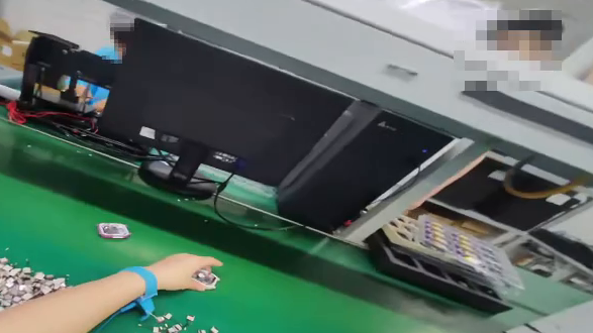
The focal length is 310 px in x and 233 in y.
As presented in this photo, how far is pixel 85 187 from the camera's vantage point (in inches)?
26.91

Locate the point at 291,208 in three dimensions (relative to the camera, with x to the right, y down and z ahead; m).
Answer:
(-0.011, 0.132, 0.788)

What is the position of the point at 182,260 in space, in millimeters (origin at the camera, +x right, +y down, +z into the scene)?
(-136, 158, 368)

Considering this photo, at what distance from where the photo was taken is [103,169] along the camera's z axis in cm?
67.9

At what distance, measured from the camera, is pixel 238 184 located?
0.86 metres

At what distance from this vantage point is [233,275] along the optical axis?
0.46m

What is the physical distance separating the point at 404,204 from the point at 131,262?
626mm

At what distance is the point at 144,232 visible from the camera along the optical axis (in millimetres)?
455

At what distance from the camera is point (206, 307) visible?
0.37 meters

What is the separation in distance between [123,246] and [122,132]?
1.261 feet

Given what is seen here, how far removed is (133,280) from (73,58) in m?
0.67

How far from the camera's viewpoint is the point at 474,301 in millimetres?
849

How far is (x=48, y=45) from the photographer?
597mm

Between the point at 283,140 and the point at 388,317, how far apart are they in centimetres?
48.5

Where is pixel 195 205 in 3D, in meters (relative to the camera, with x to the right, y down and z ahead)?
(-0.194, 0.098, 0.613)

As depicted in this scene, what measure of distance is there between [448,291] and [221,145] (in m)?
0.67

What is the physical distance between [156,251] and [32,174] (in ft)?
1.76

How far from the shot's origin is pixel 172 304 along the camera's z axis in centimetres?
34.0
